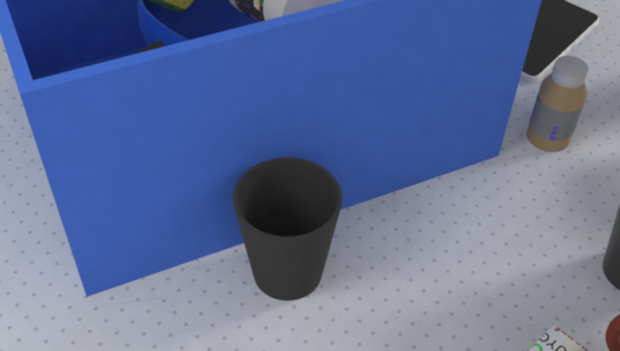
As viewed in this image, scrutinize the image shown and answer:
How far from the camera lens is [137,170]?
0.58 meters

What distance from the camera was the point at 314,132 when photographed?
634 millimetres

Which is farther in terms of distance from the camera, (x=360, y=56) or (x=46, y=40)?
(x=46, y=40)

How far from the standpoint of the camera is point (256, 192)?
63.9 cm

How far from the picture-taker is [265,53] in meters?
0.56

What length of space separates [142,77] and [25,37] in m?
0.33

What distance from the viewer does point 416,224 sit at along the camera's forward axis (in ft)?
2.34

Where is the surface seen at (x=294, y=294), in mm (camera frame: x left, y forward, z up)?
(13, 648, -96)

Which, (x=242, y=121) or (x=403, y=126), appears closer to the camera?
(x=242, y=121)

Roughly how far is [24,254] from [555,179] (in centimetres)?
48.2

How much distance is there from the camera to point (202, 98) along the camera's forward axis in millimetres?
559

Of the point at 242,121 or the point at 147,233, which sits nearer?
the point at 242,121

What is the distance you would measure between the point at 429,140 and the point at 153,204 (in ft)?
0.82

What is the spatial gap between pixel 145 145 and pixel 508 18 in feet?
0.99

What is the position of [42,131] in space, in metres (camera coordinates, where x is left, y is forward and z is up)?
(0.173, 0.520, 0.028)

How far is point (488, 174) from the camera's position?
29.76 inches

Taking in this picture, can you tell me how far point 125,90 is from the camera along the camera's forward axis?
526 mm

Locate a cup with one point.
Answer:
(287,212)
